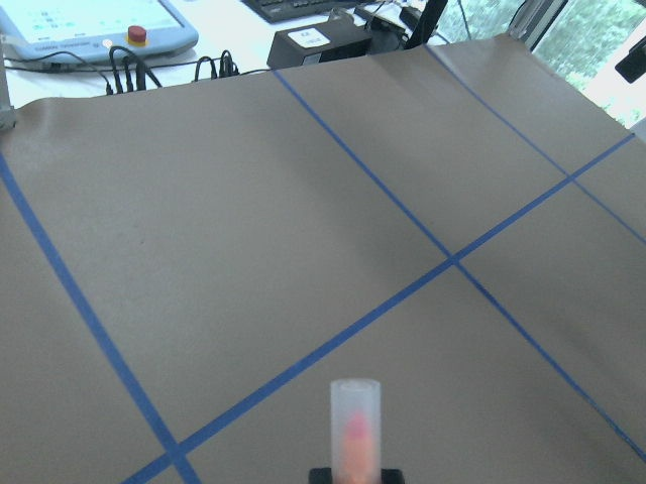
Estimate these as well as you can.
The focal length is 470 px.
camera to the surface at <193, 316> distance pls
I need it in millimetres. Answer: 427 mm
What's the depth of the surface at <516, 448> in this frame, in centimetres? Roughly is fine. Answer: 46 cm
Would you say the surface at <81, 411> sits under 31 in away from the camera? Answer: yes
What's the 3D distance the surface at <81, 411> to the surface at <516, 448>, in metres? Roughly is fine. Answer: 0.39 m
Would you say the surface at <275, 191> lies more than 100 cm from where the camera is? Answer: no
